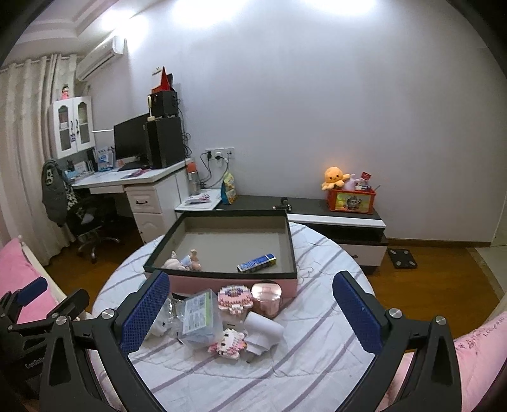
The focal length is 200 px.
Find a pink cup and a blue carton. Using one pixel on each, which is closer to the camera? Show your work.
Pink cup: at (266, 297), depth ≈ 26.6 cm
Blue carton: at (256, 264), depth ≈ 37.0 cm
Depths: 26.6 < 37.0
Closer: pink cup
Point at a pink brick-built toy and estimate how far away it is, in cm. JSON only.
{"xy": [234, 299], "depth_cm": 26.6}
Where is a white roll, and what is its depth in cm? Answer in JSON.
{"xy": [264, 330], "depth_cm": 22.1}
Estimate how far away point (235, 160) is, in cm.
147.5
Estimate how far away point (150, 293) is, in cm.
8.2
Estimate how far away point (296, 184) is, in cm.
144.2
